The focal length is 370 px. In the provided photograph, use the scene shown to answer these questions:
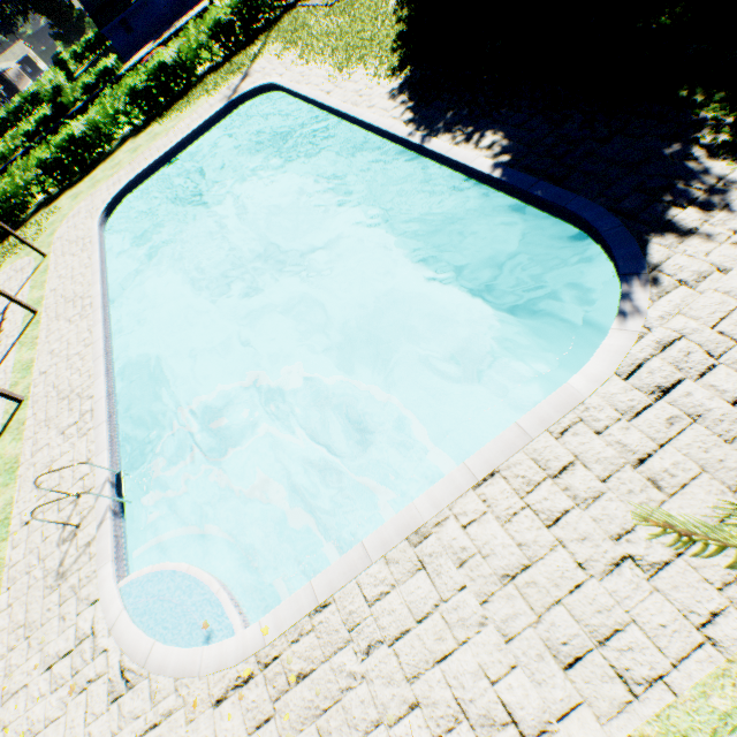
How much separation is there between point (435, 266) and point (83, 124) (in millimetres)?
23481

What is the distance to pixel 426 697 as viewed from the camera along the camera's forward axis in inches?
148

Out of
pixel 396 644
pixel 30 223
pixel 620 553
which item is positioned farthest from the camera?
pixel 30 223

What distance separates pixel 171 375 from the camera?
1246 centimetres

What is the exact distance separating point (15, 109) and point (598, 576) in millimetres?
78958

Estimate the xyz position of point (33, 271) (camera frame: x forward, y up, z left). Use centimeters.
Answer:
(1617, 427, 1468)

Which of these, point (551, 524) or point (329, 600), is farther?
point (329, 600)

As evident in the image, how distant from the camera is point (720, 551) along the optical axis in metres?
0.88

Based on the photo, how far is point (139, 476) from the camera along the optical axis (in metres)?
8.20

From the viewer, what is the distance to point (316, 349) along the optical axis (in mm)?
10062

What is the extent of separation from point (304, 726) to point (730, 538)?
496cm

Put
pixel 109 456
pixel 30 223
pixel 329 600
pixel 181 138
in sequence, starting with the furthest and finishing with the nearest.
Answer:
pixel 30 223 → pixel 181 138 → pixel 109 456 → pixel 329 600

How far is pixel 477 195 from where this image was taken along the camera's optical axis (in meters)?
8.29

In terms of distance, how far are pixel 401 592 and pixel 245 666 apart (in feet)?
7.28

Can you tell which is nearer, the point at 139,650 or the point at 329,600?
the point at 329,600

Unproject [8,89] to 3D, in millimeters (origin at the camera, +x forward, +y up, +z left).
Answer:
(72188, 54705, 70496)

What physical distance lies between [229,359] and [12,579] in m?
6.69

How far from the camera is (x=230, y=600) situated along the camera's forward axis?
5.23 metres

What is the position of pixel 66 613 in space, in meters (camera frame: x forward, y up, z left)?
(6.12, -4.07, 5.02)

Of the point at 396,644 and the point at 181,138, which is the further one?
the point at 181,138

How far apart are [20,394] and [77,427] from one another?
3.96 metres

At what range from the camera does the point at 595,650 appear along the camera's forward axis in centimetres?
345

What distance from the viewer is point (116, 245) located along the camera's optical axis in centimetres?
1619
